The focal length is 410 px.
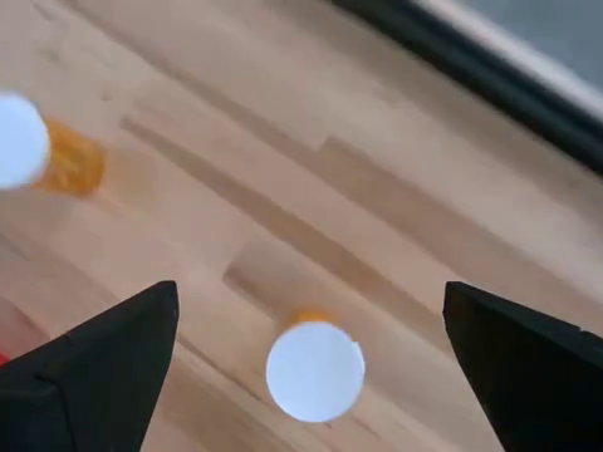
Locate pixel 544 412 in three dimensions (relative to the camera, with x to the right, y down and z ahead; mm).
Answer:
(43, 33, 75)

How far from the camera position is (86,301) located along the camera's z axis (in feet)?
0.83

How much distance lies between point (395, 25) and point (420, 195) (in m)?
0.10

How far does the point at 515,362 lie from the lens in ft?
0.27

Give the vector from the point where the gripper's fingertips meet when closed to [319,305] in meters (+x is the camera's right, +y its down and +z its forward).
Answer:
(0.006, 0.031, 0.145)

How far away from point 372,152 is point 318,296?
0.315ft

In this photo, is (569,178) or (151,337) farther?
(569,178)

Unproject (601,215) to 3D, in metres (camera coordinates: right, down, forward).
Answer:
(0.182, -0.007, 0.257)

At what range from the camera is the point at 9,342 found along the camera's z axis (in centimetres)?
25.1

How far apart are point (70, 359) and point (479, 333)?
0.268ft

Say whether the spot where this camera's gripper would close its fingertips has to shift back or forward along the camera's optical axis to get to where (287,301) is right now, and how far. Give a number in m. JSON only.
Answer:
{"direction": "forward", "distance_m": 0.145}

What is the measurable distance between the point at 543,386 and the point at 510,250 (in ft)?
0.66

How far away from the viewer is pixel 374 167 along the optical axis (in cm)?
25.7

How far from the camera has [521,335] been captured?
79mm

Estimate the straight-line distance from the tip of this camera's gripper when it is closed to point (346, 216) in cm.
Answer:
15.0

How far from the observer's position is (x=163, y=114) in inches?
10.13

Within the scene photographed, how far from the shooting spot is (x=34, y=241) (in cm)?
25.4

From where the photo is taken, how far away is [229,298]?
0.25m

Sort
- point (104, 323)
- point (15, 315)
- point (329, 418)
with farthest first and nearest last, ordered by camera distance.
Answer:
1. point (15, 315)
2. point (329, 418)
3. point (104, 323)

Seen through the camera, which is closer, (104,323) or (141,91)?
(104,323)

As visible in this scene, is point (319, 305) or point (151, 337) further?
point (319, 305)

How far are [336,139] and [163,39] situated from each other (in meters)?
0.13

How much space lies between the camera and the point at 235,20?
25.9 cm

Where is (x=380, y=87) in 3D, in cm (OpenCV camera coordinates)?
(4.9, -8.7, 25.9)

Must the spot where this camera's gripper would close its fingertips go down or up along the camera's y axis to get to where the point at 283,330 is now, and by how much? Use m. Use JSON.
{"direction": "down", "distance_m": 0.047}

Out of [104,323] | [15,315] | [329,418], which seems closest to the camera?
[104,323]

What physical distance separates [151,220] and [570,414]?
0.23 m
